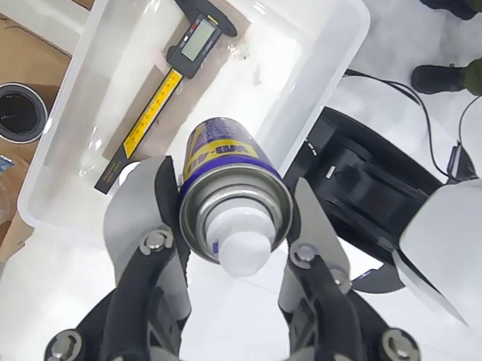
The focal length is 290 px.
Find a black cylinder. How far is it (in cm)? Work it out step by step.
Pixel: (15, 113)
Edges: (6, 140), (26, 84)
Size in the image = sqrt((26 - 6)^2 + (140 - 84)^2) = 59 px
Actual size: about 5.1 cm
Depth = focal length * actual size / size in the image = 290 * 5.1 / 59 = 25.1 cm
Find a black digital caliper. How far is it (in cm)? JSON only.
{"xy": [191, 44], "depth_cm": 28.8}
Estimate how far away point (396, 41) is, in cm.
106.3
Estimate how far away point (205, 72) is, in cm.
31.4
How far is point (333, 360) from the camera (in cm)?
6.3
